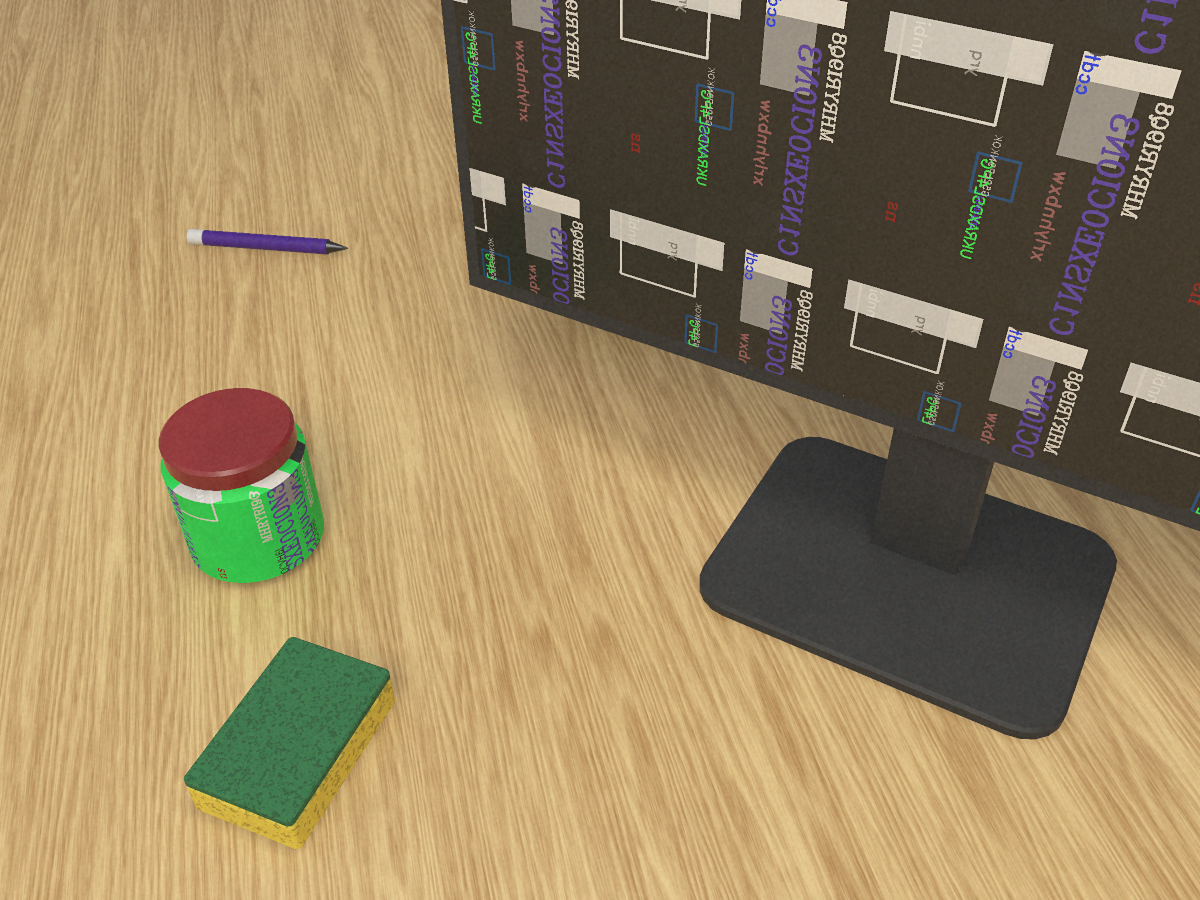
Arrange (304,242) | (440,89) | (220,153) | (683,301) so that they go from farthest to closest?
1. (440,89)
2. (220,153)
3. (304,242)
4. (683,301)

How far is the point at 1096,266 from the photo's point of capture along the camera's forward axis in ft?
1.812

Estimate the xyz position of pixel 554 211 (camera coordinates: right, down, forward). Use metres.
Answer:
(-0.026, -0.138, 0.700)

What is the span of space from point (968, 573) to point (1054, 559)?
0.056 meters

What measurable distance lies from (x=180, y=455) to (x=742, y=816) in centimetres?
37.0

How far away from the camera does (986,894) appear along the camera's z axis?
59.1cm

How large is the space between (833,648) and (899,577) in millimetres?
71

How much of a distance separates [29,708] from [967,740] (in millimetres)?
520

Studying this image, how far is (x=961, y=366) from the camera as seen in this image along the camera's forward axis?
623 mm

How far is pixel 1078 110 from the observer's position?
51.4 cm

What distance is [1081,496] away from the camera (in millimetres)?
790

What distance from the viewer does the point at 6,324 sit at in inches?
37.02

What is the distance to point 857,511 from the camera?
76.8 centimetres

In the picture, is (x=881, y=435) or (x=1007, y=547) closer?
(x=1007, y=547)

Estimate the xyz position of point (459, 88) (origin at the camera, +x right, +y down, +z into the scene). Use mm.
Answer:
(-79, -204, 680)

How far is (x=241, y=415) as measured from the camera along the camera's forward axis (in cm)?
71.4
